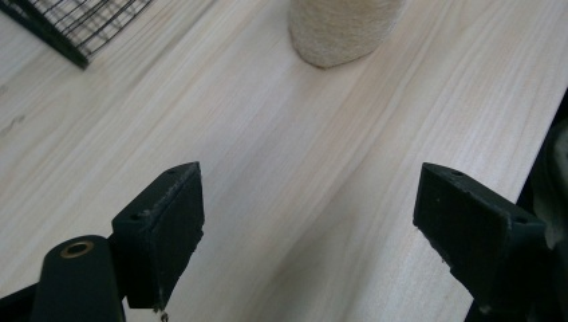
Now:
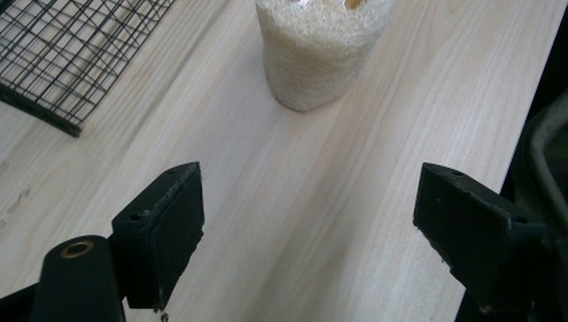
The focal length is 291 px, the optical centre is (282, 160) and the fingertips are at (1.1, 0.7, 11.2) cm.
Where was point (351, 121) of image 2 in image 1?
[374, 83]
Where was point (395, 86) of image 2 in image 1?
[423, 54]
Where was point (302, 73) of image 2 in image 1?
[331, 11]
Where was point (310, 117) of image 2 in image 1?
[330, 74]
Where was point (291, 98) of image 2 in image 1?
[314, 50]
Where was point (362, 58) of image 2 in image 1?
[397, 4]
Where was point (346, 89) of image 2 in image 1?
[373, 45]
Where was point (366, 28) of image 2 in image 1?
out of view
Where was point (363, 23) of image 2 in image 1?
out of view
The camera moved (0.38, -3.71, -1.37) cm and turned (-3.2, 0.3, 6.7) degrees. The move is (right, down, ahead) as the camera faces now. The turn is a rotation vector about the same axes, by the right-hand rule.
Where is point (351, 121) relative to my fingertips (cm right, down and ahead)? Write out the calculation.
Match in image 1: (374, 83)
Lens distortion: small
Corrected for the turn = (374, 83) rotated by (3.2, -0.3, -6.7) degrees = (363, 55)
Shift in y = 55 - 121 = -66 px
Pixels from centre = 55 - 160 = -105 px
Depth = (focal length * move down - pixels from centre * move ahead) / shift = (291 * (-3.71) - (-105) * (-1.37)) / (-66) = (-1079.61 - 143.85) / (-66) = -1223.46 / (-66) = 18.5 cm
Right of the camera = (x - centre x) * depth / focal length = (351 - 282) * 18.5 / 291 = 4.4 cm
Down from the camera = (y - centre y) * depth / focal length = (121 - 160) * 18.5 / 291 = -2.5 cm
Offset = (right, down, depth) - fingertips = (4.4, -2.5, 18.5) - (1.1, 0.7, 11.2) = (3.3, -3.2, 7.3) cm
Between the fingers? no
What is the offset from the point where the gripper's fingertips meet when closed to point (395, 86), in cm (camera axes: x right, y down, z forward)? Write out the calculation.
Match in image 1: (423, 54)
Lens distortion: small
Corrected for the turn = (423, 54) rotated by (3.2, -0.3, -6.7) degrees = (410, 19)
Shift in y = 19 - 86 = -67 px
Pixels from centre = 19 - 160 = -141 px
Depth = (focal length * move down - pixels from centre * move ahead) / shift = (291 * (-3.71) - (-141) * (-1.37)) / (-67) = (-1079.61 - 193.17) / (-67) = -1272.78 / (-67) = 19.0 cm
Right of the camera = (x - centre x) * depth / focal length = (395 - 282) * 19.0 / 291 = 7.4 cm
Down from the camera = (y - centre y) * depth / focal length = (86 - 160) * 19.0 / 291 = -4.8 cm
Offset = (right, down, depth) - fingertips = (7.4, -4.8, 19.0) - (1.1, 0.7, 11.2) = (6.3, -5.5, 7.8) cm
Between the fingers? no
